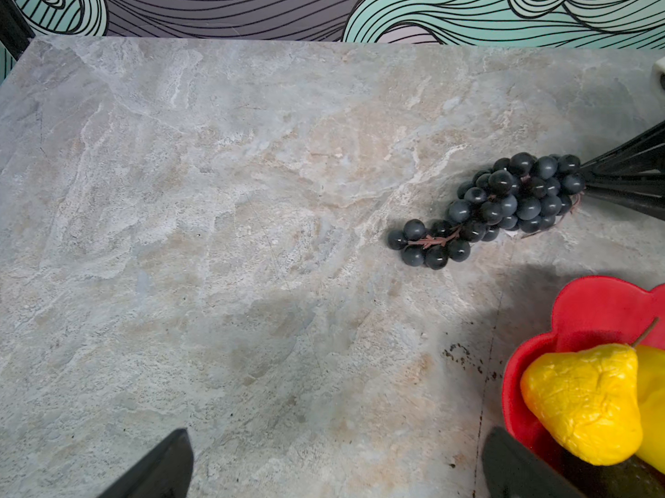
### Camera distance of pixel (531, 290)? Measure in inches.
10.6 in

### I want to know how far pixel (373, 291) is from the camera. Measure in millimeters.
263 mm

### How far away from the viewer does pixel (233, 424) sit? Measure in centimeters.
20.9 cm

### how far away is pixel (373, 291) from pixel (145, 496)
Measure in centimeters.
21.1 cm

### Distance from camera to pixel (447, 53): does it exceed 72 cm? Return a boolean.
false

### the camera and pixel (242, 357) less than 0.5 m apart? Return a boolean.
true

